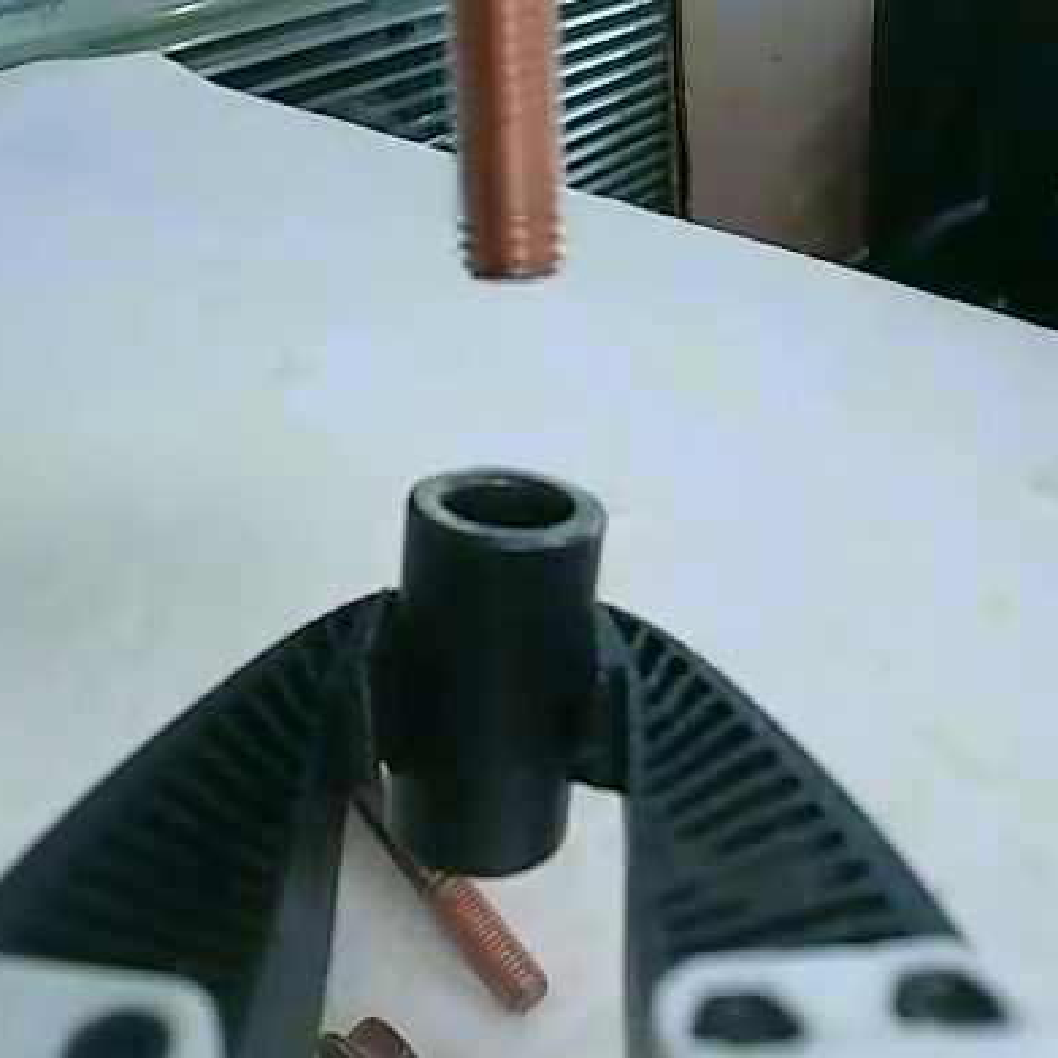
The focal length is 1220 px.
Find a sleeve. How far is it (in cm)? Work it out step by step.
Location: (501, 626)
Edge pixels: (467, 876), (504, 469)
Apparent span = √((504 − 467)² + (876 − 469)²) = 409 px
Physical span ≈ 4.2 cm
Distance from the camera = focal length × physical span ÷ apparent span = 1220 × 4.2 ÷ 409 = 12.5 cm
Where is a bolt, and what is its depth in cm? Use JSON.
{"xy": [501, 41], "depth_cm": 10.3}
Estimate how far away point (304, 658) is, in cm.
11.9
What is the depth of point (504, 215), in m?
0.108
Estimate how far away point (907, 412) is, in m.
0.415
